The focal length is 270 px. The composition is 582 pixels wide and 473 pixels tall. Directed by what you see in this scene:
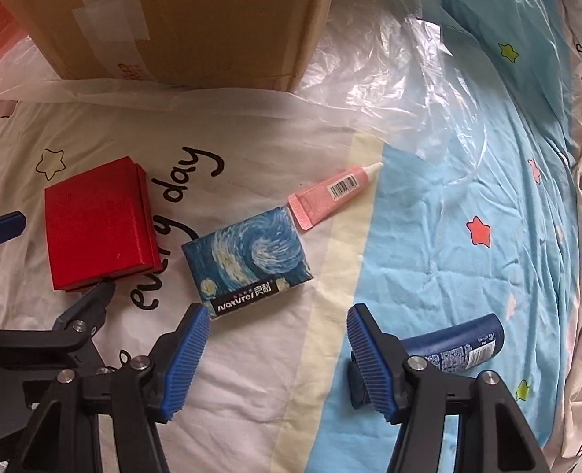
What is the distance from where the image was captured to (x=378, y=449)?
0.509 ft

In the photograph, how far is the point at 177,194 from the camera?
0.163 m

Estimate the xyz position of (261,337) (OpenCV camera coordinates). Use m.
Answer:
(-0.018, 0.062, 0.157)

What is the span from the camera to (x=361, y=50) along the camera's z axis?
0.646 feet

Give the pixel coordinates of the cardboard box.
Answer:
(197, 5)

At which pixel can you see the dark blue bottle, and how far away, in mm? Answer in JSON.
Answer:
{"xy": [465, 347], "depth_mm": 149}

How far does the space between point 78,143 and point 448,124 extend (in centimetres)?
27.1

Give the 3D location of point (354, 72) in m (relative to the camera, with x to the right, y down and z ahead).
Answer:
(0.055, -0.136, 0.191)

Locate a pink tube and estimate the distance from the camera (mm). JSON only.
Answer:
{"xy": [331, 195], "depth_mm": 171}

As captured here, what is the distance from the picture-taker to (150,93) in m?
0.158

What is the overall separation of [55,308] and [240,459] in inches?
6.75

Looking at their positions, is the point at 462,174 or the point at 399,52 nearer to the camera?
the point at 399,52

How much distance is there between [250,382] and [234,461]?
0.070 meters

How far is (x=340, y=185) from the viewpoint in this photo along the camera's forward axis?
17.1 centimetres

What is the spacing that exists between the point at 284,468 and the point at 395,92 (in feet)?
0.932

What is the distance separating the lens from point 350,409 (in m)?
0.158

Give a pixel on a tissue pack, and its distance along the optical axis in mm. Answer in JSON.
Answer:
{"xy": [248, 256], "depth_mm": 143}

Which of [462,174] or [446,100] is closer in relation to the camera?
[446,100]

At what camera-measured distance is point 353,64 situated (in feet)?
0.640

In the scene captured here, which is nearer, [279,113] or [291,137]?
[279,113]

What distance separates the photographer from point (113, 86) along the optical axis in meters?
0.152
